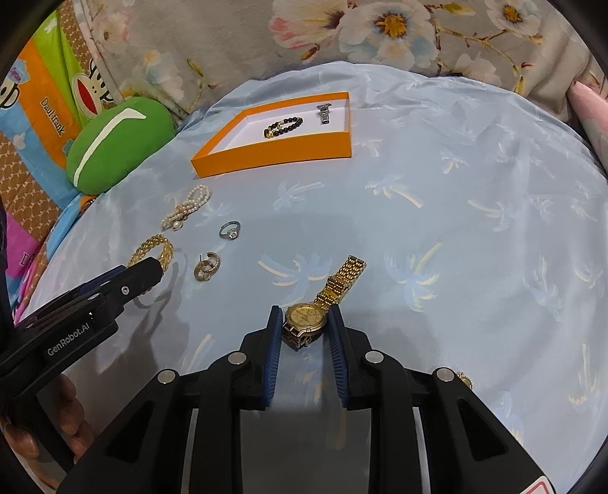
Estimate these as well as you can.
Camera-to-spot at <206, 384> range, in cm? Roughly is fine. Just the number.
6
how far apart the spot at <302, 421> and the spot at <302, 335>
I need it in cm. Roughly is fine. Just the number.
5
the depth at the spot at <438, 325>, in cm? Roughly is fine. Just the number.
11
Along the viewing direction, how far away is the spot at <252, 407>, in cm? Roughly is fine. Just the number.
6
